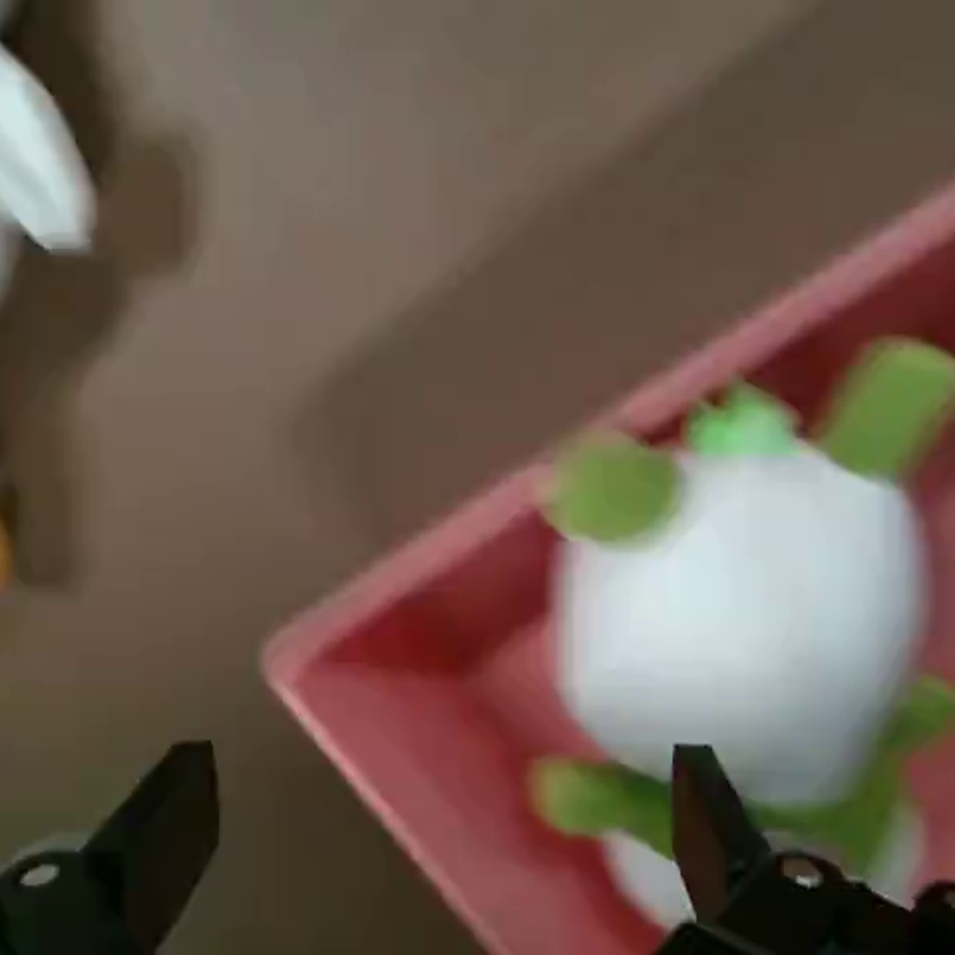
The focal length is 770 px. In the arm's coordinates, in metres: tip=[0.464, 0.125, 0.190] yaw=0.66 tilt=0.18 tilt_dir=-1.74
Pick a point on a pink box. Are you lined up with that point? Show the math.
Pink box: pixel (416, 677)
Spot straight below the gripper: (512, 563)
Error right in the picture ≈ -0.040 m
Error up in the picture ≈ -0.059 m
Picture right, in the arm's axes = (cos(yaw), sin(yaw)) = (cos(0.66), sin(0.66)) = (0.790, 0.613)
Picture up, in the arm's axes = (-sin(yaw), cos(yaw)) = (-0.613, 0.790)
Move = error right × picture right + error up × picture up = -0.040 × (0.790, 0.613) + (-0.059) × (-0.613, 0.790) = (0.005, -0.071) m
Target = tip + move = (0.464, 0.125) + (0.005, -0.071) = (0.469, 0.054) m
Length of the move = √(0.005² + (-0.071)²) = 0.071 m
Lined up (within 0.02 m)? 0.071 ≥ 0.02, so no
